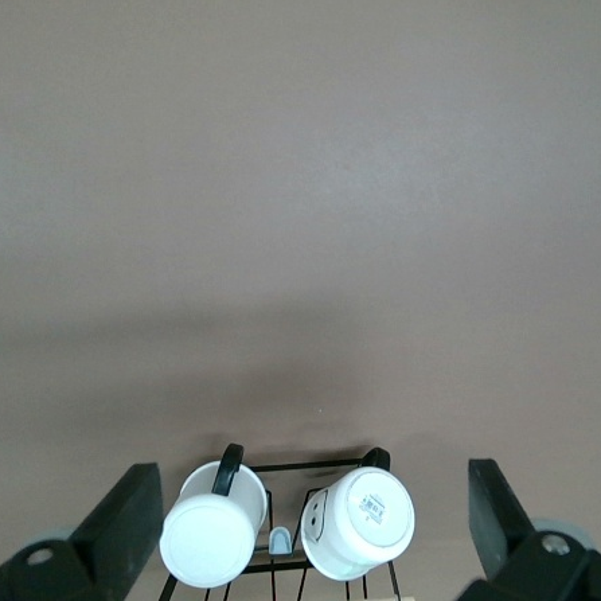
In the gripper frame, the vertical correction needed to align with the cup at (214, 521) is 7.5 inches down.
The cup at (214, 521) sits 18.2 inches from the camera.
To center on the cup at (214, 521), the arm must translate left.
